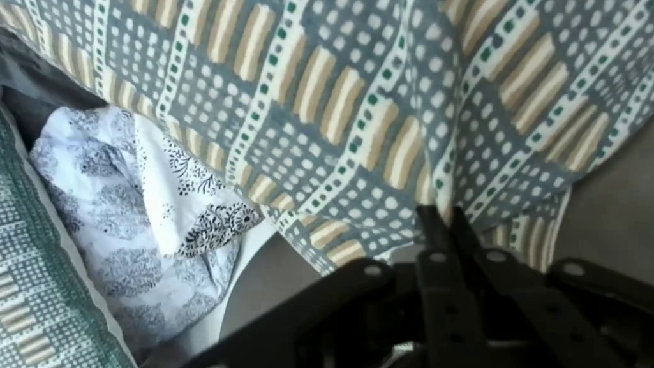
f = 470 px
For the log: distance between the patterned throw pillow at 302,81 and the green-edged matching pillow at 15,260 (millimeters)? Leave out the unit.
516
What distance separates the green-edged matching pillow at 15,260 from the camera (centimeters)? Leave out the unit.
54.3
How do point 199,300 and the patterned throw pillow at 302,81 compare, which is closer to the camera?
patterned throw pillow at 302,81
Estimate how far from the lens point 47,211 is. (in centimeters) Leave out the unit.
59.6
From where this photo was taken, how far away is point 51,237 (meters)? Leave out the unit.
0.580
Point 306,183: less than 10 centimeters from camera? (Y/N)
N
